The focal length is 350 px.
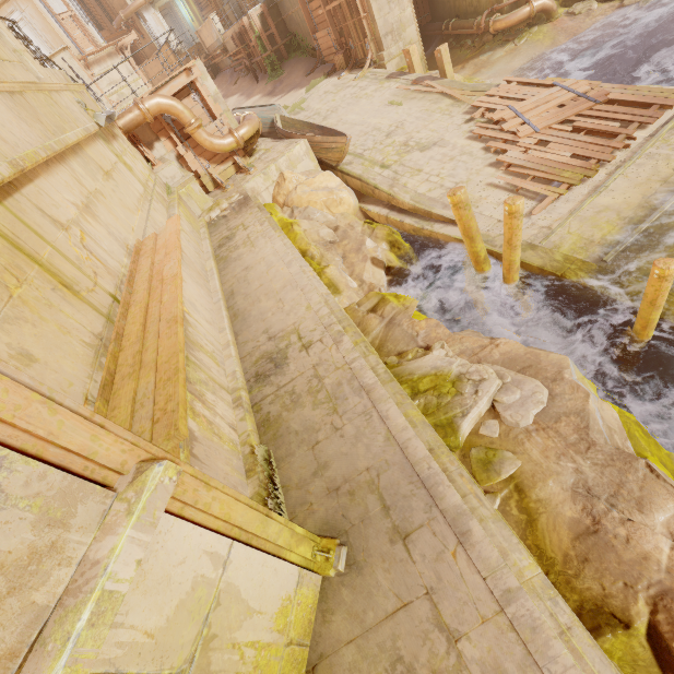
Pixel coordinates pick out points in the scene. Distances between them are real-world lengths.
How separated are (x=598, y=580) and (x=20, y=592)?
4.18 meters

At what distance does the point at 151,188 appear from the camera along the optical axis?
894 cm

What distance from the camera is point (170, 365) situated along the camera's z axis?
2.63 meters

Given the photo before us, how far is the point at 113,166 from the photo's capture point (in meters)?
7.09

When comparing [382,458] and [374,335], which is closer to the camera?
[382,458]

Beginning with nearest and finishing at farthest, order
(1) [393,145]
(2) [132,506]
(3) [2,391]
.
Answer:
(3) [2,391], (2) [132,506], (1) [393,145]

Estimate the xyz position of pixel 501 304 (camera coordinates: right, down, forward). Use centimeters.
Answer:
(402, -79, 853)

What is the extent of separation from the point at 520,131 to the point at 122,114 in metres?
11.9

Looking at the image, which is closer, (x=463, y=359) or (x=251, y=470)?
(x=251, y=470)

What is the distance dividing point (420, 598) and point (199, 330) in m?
4.19

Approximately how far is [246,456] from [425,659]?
2.39 metres

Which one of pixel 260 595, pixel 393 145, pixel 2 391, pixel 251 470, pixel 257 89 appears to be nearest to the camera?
pixel 2 391

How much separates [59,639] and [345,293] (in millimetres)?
8073

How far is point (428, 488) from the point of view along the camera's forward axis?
2978 millimetres

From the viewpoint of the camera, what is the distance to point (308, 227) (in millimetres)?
10541

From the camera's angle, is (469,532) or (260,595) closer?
(260,595)

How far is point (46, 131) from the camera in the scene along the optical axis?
514 centimetres

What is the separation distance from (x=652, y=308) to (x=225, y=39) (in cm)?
3013

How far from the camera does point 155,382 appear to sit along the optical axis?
2620 mm

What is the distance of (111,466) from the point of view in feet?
5.23

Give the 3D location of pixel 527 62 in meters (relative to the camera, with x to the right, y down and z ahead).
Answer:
(8.47, -12.20, 15.77)

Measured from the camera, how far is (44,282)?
308cm

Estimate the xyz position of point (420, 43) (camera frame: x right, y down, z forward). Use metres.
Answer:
(3.91, -13.80, 16.65)
